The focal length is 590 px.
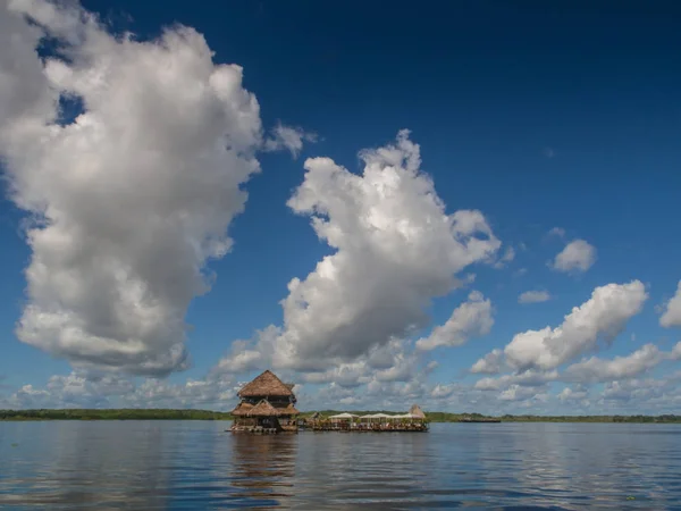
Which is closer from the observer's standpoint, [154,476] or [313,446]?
[154,476]

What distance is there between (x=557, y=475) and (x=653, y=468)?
407 inches

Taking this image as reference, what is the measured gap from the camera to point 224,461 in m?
42.2

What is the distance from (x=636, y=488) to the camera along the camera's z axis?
3006 cm

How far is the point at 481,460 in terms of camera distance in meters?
45.9

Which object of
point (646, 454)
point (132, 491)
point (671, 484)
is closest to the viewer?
point (132, 491)

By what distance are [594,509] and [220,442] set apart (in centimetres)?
5334

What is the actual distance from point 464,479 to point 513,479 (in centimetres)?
293

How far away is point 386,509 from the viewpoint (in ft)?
72.9

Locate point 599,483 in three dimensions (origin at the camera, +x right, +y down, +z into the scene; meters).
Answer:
(14.08, 12.36, 32.06)

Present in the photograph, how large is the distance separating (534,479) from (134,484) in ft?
70.4

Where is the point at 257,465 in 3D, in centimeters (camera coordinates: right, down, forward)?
(-553, 1389, 3916)

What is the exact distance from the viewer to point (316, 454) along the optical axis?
48.3 meters

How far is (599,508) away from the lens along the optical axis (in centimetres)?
2375

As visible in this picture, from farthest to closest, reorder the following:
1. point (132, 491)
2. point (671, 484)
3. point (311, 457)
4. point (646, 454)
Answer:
point (646, 454) > point (311, 457) > point (671, 484) > point (132, 491)

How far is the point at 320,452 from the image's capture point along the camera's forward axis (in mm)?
51000

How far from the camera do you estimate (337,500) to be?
24.3 m

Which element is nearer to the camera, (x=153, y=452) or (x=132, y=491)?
(x=132, y=491)

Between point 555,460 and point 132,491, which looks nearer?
point 132,491

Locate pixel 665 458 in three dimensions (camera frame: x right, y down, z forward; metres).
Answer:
(28.65, 17.85, 52.03)

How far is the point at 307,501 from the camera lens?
23.8 meters

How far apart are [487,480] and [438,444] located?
1457 inches

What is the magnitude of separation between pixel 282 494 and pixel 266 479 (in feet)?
18.6
